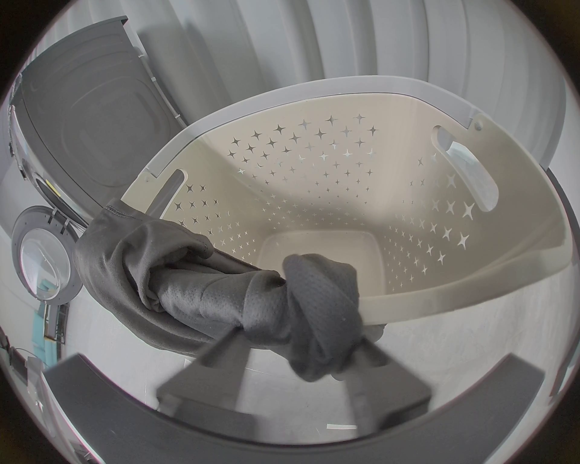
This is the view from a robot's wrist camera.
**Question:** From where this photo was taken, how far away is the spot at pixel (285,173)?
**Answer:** 29 cm

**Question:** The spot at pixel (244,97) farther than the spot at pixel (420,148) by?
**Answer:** 28 cm

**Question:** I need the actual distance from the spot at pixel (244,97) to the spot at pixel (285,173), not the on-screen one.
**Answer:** 42 cm

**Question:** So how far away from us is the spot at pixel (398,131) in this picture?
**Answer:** 17 cm

